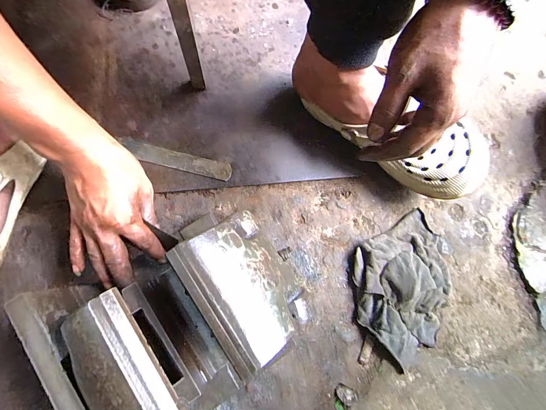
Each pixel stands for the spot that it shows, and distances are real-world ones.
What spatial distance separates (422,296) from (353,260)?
89 mm

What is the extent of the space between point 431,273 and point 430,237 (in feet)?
0.170

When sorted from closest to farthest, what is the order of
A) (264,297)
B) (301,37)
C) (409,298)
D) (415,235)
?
(264,297), (409,298), (415,235), (301,37)

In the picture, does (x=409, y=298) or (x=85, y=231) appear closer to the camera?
(x=85, y=231)

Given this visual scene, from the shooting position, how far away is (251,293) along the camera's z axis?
22.3 cm

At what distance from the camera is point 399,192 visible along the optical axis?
0.427 metres

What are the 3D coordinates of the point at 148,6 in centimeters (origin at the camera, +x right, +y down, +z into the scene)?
(-18.9, -30.1, 45.7)

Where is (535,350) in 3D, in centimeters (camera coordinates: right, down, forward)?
(32.3, 18.0, 37.0)

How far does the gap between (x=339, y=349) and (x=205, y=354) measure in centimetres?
17.0

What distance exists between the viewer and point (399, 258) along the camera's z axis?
1.236ft

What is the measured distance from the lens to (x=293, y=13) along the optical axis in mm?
477

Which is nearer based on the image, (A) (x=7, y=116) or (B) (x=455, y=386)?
(A) (x=7, y=116)

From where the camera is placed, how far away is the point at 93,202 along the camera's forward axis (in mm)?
283

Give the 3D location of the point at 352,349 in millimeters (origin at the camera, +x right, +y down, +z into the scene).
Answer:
(99, 180, 376)

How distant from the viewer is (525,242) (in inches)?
15.52

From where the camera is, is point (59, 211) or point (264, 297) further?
point (59, 211)

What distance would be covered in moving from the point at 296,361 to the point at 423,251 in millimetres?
211

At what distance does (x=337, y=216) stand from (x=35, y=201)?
0.393 metres

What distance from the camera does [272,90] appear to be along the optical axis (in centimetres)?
44.1

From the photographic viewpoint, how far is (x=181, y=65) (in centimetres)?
43.6

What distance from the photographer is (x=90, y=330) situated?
20.5cm

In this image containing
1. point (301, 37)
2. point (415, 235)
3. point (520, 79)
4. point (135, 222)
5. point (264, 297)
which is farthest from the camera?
point (520, 79)

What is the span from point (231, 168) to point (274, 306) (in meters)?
0.227
